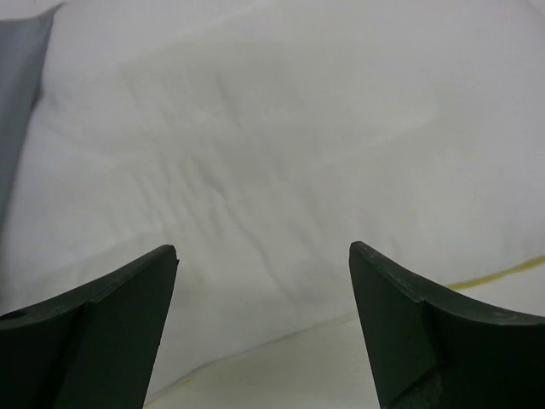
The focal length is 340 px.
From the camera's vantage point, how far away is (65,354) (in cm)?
7.1

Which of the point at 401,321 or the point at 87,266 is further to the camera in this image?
the point at 87,266

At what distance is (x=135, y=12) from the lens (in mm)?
358

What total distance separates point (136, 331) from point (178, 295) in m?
0.18

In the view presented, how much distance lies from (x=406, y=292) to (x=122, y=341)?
81 mm

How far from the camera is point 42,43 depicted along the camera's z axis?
0.36 metres

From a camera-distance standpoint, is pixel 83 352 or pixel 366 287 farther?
pixel 366 287

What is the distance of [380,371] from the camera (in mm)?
108

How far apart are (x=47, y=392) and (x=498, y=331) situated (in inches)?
3.30

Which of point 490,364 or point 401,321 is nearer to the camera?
point 490,364

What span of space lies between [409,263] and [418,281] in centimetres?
18.3

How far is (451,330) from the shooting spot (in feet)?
0.21

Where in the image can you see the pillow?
(272,145)

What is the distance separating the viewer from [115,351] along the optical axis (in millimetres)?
92

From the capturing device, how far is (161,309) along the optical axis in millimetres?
129

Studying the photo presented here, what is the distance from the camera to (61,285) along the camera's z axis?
29.8cm

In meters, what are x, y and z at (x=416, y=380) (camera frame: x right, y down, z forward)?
(0.034, 0.042, 0.080)

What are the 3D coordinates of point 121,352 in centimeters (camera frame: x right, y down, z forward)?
(-4.4, 4.2, 9.6)
